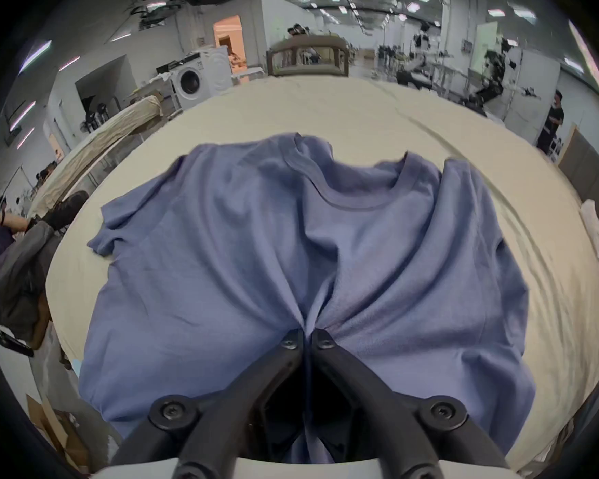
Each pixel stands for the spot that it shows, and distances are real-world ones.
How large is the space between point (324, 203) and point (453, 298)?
13.2 cm

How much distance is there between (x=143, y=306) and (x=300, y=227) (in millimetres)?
156

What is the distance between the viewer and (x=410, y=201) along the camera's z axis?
0.535 feet

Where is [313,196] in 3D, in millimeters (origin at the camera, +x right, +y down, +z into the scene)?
(11, -36, 161)

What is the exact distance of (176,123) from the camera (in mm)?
443

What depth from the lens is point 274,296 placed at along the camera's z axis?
125 millimetres

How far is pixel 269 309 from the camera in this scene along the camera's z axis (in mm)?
124

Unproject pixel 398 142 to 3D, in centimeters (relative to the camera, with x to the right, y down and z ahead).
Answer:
(15.3, -15.4, 25.4)

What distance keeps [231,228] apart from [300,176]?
7.6 cm

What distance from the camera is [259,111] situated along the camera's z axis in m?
0.372

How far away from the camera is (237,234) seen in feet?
0.492

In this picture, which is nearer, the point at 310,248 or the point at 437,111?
the point at 310,248

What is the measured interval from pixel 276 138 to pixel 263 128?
0.148 metres

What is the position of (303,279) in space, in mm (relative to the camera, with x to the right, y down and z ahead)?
(3, 28, 135)

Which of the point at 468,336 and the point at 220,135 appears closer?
the point at 468,336

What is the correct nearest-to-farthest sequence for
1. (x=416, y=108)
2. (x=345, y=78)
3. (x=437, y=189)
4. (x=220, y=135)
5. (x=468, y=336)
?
(x=468, y=336) < (x=437, y=189) < (x=220, y=135) < (x=416, y=108) < (x=345, y=78)

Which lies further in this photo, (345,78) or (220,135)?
(345,78)

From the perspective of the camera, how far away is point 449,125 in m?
0.327

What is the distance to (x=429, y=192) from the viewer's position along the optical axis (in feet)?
0.554

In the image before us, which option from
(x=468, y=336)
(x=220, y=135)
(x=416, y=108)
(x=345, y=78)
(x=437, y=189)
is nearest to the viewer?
(x=468, y=336)

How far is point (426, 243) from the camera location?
0.137 metres

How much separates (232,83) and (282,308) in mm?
3083

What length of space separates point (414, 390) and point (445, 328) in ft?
0.160
